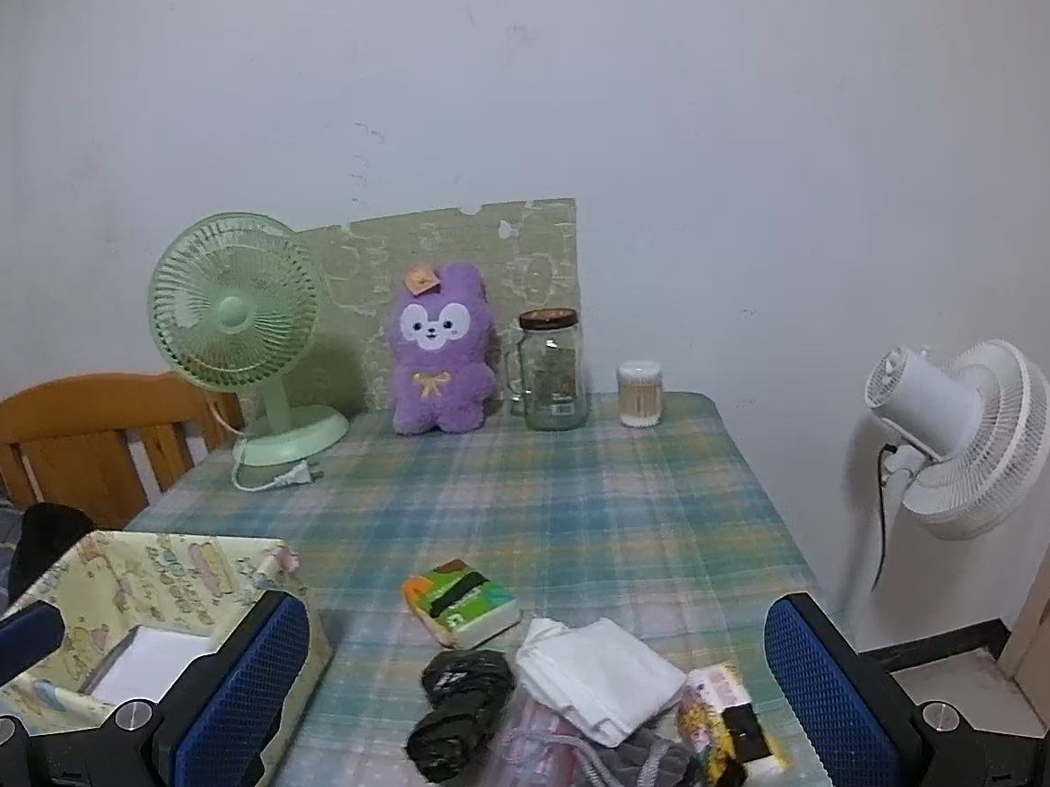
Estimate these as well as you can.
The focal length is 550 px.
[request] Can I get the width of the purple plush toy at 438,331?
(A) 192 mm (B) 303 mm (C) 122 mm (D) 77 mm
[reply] (C) 122 mm
